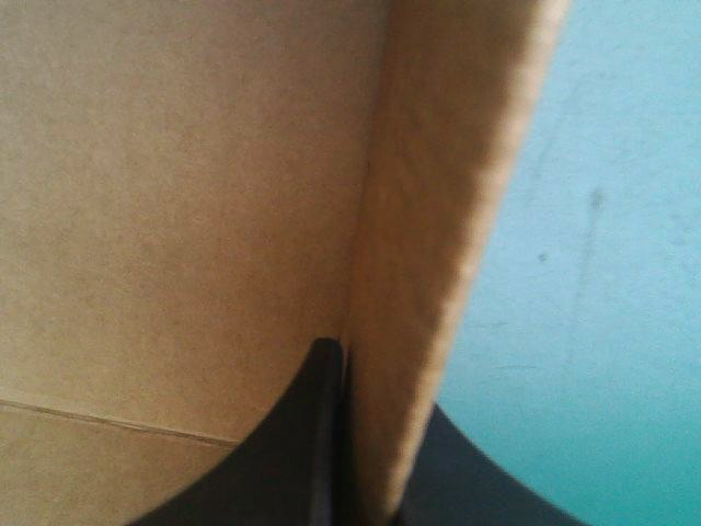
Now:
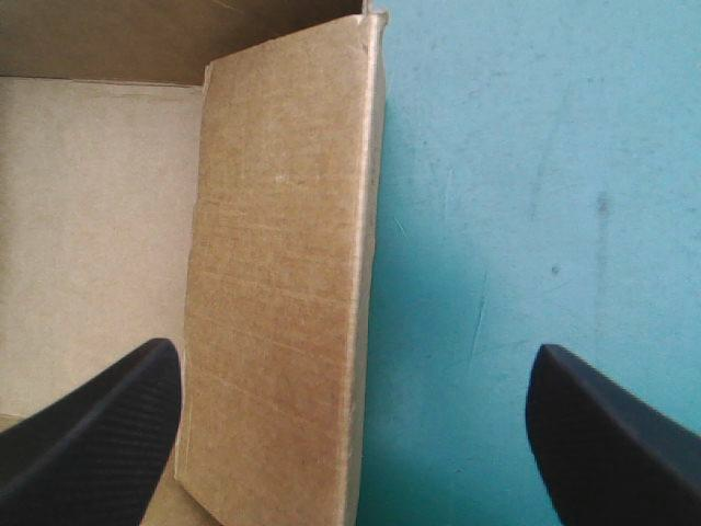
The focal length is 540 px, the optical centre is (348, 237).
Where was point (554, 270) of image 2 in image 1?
[542, 257]
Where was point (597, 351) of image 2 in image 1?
[570, 340]
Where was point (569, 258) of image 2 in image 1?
[556, 247]
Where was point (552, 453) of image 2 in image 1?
on the gripper
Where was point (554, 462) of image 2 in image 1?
on the gripper
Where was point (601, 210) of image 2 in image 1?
[593, 205]
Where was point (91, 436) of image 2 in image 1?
on the gripper
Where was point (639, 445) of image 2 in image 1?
on the gripper
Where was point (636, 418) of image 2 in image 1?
on the gripper
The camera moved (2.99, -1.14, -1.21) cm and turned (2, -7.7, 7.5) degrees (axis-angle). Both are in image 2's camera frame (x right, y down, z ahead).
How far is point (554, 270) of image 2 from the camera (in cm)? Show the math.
Match in image 1: (542, 257)
Lens distortion: small
Corrected for the turn = (542, 257) rotated by (-2, 7.7, -7.5) degrees = (631, 246)
Parallax in x = 631 − 554 = 77 px
Pixels from centre = 631 − 348 = 283 px
Depth = (focal length × move right − pixels from centre × move ahead) ÷ parallax = (540 × 2.99 − 283 × (-1.21)) ÷ 77 = (1614.6 − (-342.43)) ÷ 77 = 1957.03 ÷ 77 = 25.4 cm
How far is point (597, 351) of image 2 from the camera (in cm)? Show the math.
Match in image 1: (570, 340)
Lens distortion: small
Corrected for the turn = (570, 340) rotated by (-2, 7.7, -7.5) degrees = (676, 330)
Parallax in x = 676 − 597 = 79 px
Pixels from centre = 676 − 348 = 328 px
Depth = (focal length × move right − pixels from centre × move ahead) ÷ parallax = (540 × 2.99 − 328 × (-1.21)) ÷ 79 = (1614.6 − (-396.88)) ÷ 79 = 2011.48 ÷ 79 = 25.5 cm
